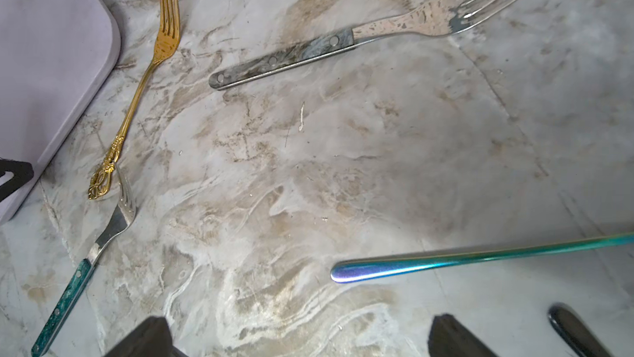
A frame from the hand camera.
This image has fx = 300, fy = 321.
1. Compared with the grey handle @ column 335, row 42, does the teal handle @ column 75, row 287 have more room between it and the photo's bottom edge?
no
2. Suppose the grey handle @ column 335, row 42 and the teal handle @ column 75, row 287 switched positions. On which side of the grey handle @ column 335, row 42 would the teal handle @ column 75, row 287 then be, right or left?
right
3. With x increasing rightward in the image, would sorting the list [the teal handle @ column 75, row 287, the grey handle @ column 335, row 42] by descending x leave it unchanged?
no
